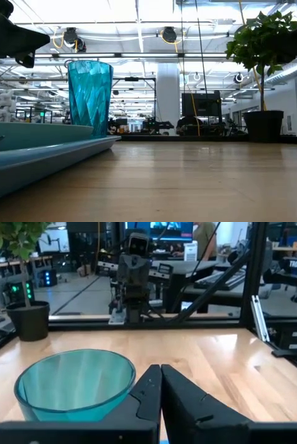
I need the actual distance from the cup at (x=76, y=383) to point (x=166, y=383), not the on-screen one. ~0.147m
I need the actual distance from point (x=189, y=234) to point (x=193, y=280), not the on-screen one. ~0.579m
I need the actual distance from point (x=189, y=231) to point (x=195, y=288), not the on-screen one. ~0.622m
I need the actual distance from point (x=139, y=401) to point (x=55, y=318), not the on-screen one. ~0.819m
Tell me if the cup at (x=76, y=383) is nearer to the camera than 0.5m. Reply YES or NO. YES
